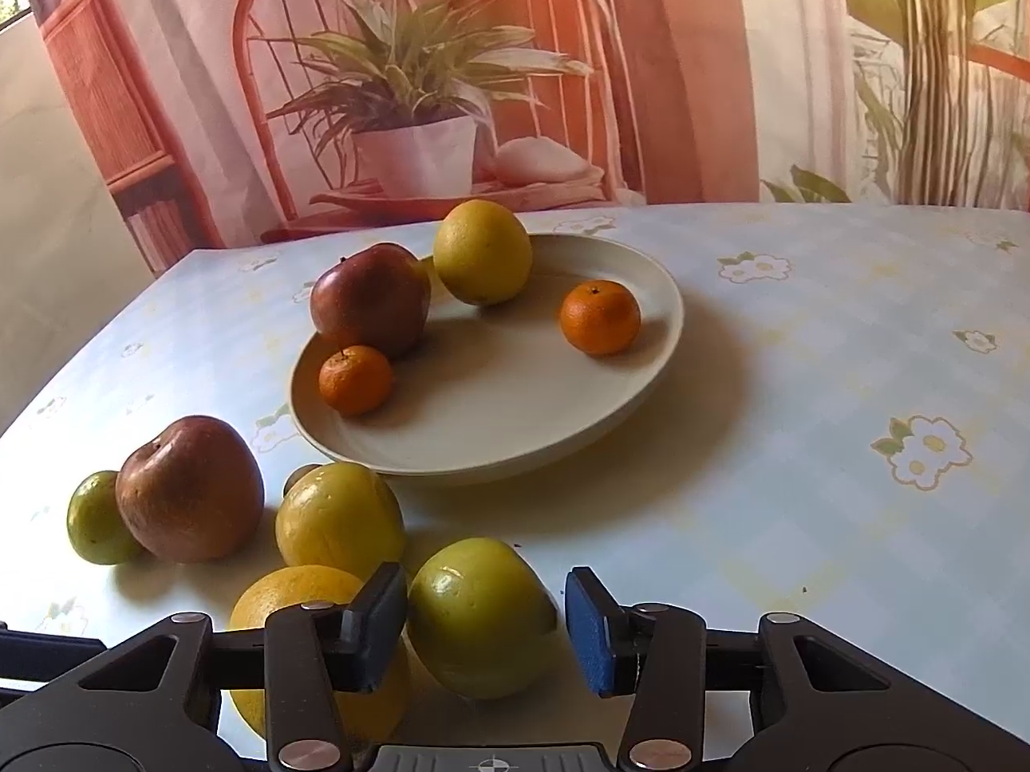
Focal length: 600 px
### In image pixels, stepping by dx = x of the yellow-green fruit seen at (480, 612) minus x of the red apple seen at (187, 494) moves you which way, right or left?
right

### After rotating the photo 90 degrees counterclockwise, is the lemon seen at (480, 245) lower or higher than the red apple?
higher

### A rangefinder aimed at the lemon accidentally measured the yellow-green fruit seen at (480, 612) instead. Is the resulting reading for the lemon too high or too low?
too low

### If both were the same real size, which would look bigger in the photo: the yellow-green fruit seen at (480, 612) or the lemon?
the yellow-green fruit

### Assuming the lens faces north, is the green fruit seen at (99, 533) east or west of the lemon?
west

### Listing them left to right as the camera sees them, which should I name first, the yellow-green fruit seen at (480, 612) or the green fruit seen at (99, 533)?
the green fruit

